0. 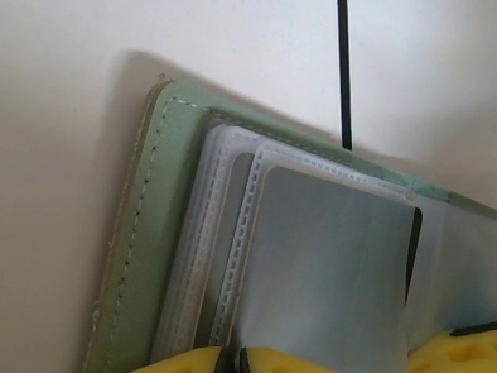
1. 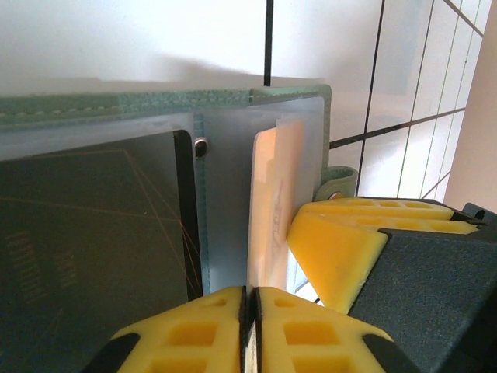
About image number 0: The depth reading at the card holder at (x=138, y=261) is 0.088 m.
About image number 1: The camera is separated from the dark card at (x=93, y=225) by 0.064 m.
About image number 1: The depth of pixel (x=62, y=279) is 0.062 m.
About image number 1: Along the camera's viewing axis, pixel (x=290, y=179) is 0.117 m out.
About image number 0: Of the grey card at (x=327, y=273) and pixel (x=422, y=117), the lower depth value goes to the grey card at (x=327, y=273).
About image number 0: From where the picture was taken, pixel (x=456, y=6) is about 0.165 m away.
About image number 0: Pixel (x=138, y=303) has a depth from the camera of 0.087 m.
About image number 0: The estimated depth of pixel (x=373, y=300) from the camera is 0.122 m.
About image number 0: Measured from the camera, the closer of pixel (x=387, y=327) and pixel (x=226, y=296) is pixel (x=226, y=296).
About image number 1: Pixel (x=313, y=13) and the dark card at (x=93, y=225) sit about 0.114 m from each other.
